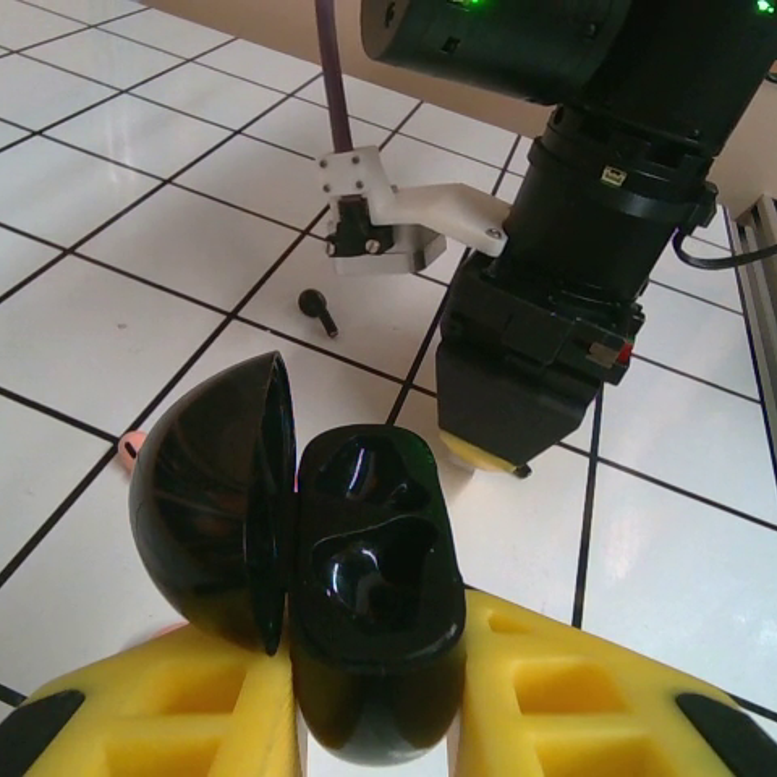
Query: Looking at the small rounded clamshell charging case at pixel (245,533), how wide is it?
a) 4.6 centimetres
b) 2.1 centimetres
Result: a) 4.6 centimetres
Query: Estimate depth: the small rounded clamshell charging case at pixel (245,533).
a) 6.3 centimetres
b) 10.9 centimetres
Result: a) 6.3 centimetres
